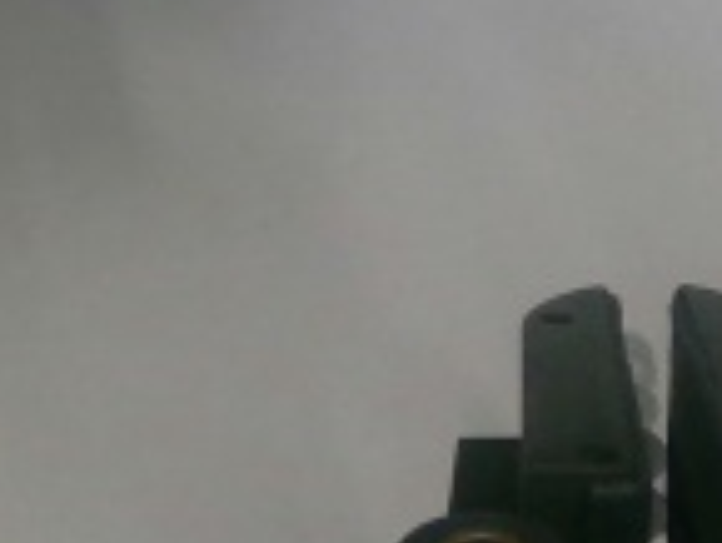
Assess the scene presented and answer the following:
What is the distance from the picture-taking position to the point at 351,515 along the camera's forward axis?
176 millimetres

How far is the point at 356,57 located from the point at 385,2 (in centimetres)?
1.6

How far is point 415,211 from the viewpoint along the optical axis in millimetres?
204

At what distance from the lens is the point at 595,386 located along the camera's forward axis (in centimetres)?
8.6

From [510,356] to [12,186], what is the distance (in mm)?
99

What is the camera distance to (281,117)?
218 mm

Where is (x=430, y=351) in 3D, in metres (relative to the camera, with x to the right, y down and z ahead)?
(0.013, 0.014, 0.189)

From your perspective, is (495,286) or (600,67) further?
(600,67)

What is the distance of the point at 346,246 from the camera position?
0.202m

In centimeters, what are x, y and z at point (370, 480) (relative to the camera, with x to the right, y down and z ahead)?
(0.2, 3.4, 17.8)

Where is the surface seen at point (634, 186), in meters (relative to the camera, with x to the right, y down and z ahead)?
(0.052, -0.016, 0.202)

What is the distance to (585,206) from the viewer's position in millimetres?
201

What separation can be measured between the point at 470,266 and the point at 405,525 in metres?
0.049

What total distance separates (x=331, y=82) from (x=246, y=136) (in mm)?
21

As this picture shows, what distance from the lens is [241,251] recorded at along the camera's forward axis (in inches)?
7.99

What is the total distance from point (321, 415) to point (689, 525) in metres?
0.107

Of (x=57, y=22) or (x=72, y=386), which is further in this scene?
(x=57, y=22)

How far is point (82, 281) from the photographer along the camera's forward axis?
20.3 cm

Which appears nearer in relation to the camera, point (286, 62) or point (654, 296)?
point (654, 296)

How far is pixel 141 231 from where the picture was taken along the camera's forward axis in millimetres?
207

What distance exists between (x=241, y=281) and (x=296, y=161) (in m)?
0.027
